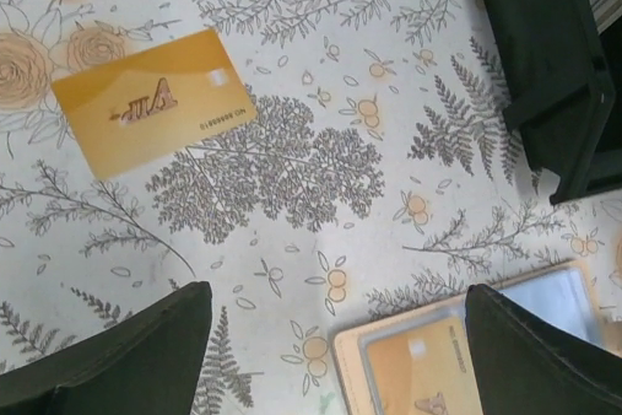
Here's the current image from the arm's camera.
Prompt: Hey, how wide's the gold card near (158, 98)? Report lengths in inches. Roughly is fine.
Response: Something like 2 inches.

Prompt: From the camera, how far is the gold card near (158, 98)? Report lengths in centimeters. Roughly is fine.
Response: The depth is 26 centimeters.

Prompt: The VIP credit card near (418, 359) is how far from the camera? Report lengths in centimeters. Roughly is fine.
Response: Depth: 27 centimeters.

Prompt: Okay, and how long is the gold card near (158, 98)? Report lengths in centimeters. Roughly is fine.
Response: 8 centimeters or so.

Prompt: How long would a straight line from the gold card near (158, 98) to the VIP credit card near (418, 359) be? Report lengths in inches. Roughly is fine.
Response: About 7 inches, straight-line.

